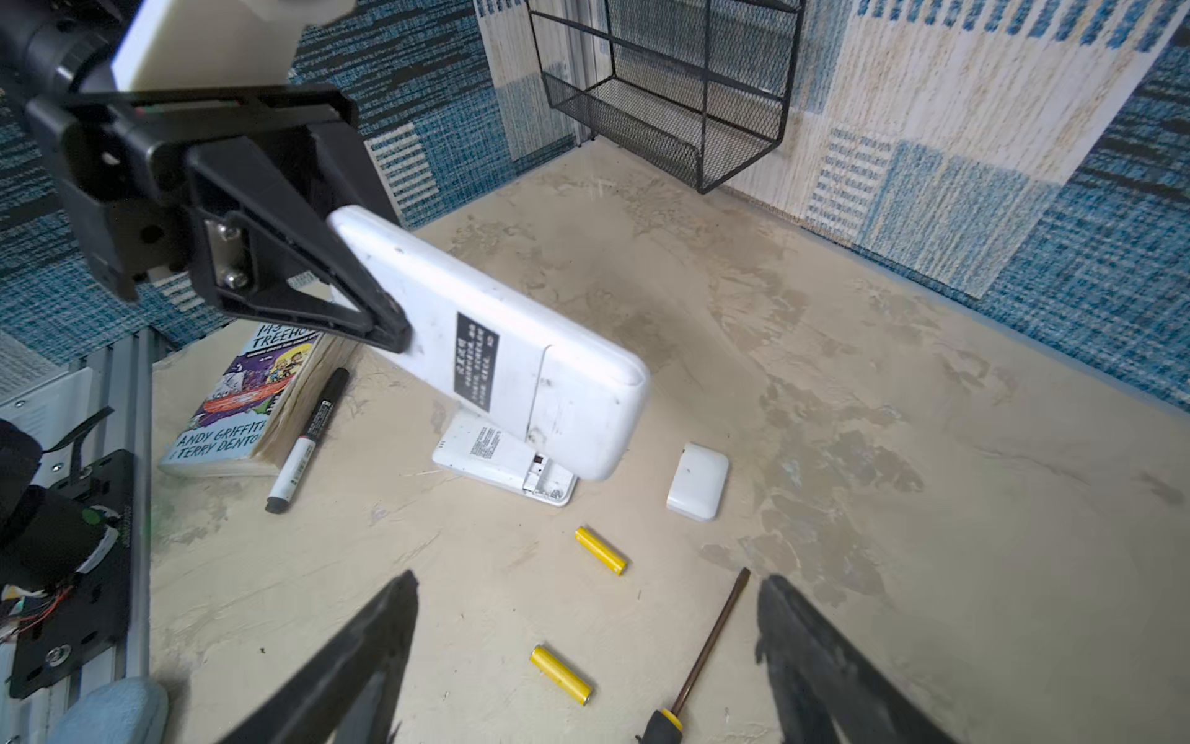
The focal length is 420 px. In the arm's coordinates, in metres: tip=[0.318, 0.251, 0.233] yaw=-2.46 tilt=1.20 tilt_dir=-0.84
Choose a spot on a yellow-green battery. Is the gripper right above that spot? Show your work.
Yellow-green battery: pixel (543, 659)
Where the gripper would land: (628, 709)
Error right in the picture ≈ -0.053 m
Error up in the picture ≈ 0.024 m
Picture right, in the arm's axes = (cos(yaw), sin(yaw)) = (cos(-2.46), sin(-2.46)) = (-0.777, -0.630)
Picture up, in the arm's axes = (-sin(yaw), cos(yaw)) = (0.630, -0.777)
Move = error right · picture right + error up · picture up = -0.053 · (-0.777, -0.630) + 0.024 · (0.630, -0.777) = (0.056, 0.015) m
New position = tip + move = (0.318, 0.251) + (0.056, 0.015) = (0.374, 0.266) m
Length of the move = √(0.056² + 0.015²) = 0.058 m
Lined up (within 0.02 m)? 0.058 ≥ 0.02, so no
